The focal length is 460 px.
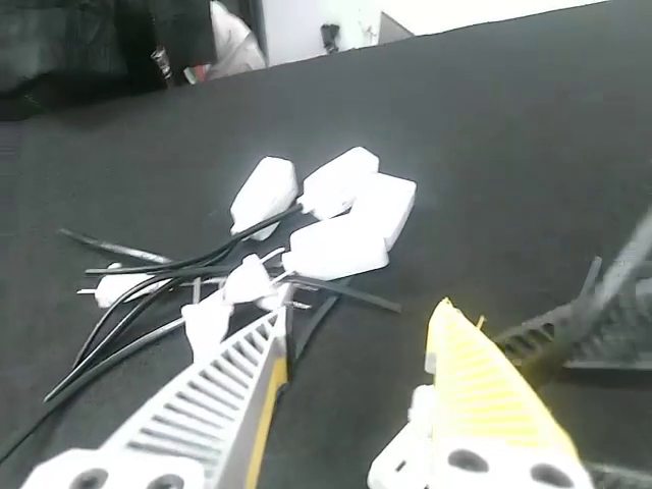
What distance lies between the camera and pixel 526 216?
31.2 cm

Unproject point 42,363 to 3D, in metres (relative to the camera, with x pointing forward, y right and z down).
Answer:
(0.248, -0.145, 0.066)

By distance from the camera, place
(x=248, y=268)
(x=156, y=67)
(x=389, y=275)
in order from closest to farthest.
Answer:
(x=248, y=268) < (x=389, y=275) < (x=156, y=67)

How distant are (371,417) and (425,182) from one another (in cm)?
17.8

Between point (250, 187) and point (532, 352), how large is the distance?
20.6 centimetres

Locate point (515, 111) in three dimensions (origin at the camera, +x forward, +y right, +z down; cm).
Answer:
(39.5, 17.1, -10.8)

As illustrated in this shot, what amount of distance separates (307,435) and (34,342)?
0.523 ft

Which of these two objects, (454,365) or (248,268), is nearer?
(454,365)

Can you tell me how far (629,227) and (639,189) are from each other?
43 millimetres

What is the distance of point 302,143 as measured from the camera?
0.372 m

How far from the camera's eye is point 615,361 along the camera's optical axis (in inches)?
4.50

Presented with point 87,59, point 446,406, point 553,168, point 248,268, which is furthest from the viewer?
point 87,59

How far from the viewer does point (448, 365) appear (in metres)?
0.101

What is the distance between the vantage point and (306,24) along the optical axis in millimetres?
852

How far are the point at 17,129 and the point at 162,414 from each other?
0.398 m

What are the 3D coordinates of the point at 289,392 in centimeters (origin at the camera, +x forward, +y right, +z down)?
(23.2, -1.2, 7.7)

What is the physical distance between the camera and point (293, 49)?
2.844 feet

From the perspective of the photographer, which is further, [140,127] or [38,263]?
[140,127]

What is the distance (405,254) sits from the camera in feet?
0.958

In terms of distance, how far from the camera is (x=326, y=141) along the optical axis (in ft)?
1.227

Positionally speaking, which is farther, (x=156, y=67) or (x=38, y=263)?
(x=156, y=67)

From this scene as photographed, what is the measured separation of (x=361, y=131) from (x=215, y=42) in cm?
19.3

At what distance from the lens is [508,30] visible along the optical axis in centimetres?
50.0
